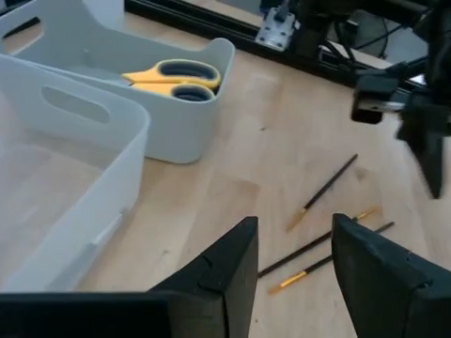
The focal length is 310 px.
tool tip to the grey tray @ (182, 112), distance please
Around 6.8 in, I'd say.
